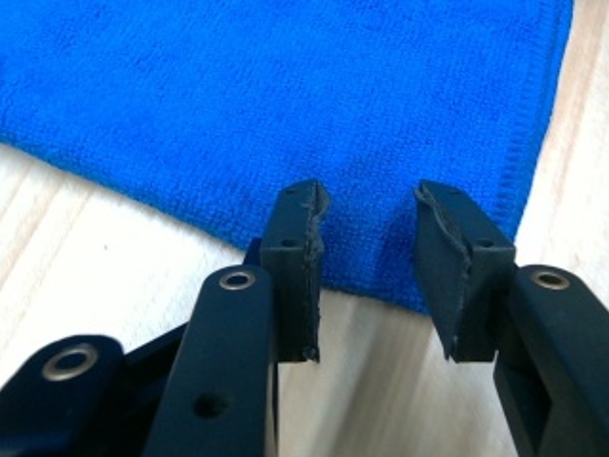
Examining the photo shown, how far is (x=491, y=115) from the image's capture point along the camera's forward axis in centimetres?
11.2

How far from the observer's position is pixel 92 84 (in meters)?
0.134

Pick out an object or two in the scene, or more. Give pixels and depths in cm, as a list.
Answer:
- towel [271, 98]: 12.9 cm

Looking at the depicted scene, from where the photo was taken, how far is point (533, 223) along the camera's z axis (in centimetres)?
11.0

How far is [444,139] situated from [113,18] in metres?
0.115

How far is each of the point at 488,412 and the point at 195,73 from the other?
4.96 inches

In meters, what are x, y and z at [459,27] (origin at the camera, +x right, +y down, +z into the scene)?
(0.049, -0.064, 0.127)

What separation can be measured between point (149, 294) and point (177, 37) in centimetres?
8.4

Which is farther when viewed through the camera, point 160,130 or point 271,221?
point 160,130

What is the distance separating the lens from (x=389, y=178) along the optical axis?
0.348 ft

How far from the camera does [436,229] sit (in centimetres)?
8.3

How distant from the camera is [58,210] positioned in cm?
12.4

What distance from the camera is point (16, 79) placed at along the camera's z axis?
0.134 metres

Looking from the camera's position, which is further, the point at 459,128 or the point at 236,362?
the point at 459,128

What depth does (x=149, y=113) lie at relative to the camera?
0.129 m

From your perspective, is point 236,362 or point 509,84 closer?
point 236,362

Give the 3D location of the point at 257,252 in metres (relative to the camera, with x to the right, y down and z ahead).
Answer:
(-0.010, 0.005, 0.089)

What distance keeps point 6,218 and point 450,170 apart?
125 mm
